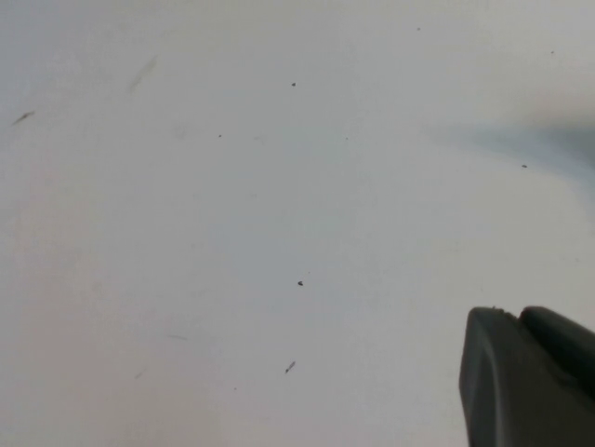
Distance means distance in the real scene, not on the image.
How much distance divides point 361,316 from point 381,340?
0.51 inches

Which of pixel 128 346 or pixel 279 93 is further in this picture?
pixel 279 93

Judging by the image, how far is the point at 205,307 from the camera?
0.233 metres

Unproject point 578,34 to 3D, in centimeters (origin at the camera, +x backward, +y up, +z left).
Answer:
(-34.1, 11.8, -17.2)

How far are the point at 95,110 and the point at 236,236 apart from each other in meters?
0.143

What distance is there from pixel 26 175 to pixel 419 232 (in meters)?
0.208

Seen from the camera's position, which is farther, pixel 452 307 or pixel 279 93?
pixel 279 93

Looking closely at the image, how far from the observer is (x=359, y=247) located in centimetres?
24.6

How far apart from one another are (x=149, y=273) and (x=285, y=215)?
67 millimetres

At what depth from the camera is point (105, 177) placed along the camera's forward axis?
294 millimetres

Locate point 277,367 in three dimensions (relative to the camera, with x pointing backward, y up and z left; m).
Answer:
(-0.214, -0.052, 0.006)

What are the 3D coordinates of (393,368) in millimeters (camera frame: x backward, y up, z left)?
(-210, -51, -37)

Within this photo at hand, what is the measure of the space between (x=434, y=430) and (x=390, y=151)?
0.145m

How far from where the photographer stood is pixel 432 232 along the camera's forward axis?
0.247 meters

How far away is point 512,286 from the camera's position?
227 millimetres

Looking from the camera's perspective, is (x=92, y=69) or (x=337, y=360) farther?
(x=92, y=69)

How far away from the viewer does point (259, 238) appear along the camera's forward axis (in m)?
0.254

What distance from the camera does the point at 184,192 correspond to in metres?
0.281

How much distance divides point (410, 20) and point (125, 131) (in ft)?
0.648

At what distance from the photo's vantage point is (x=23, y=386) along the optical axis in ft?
0.718

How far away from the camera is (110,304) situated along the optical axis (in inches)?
9.37
